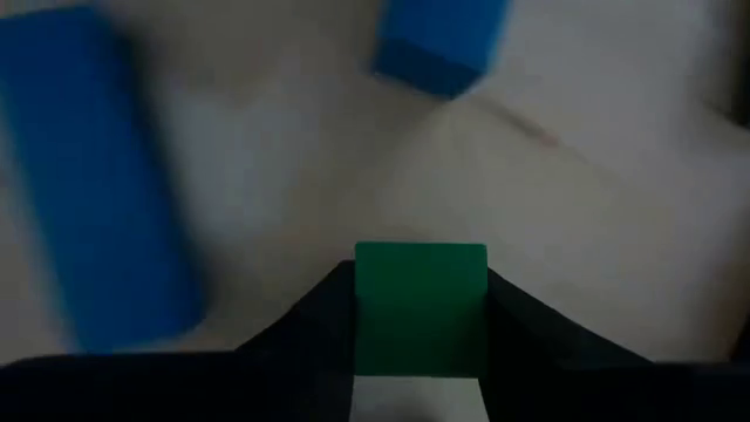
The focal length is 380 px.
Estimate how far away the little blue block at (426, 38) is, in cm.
9.5
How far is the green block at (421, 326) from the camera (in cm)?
8.4
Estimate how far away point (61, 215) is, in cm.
9.6
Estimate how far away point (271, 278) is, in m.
0.116
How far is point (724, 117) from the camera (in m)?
0.130
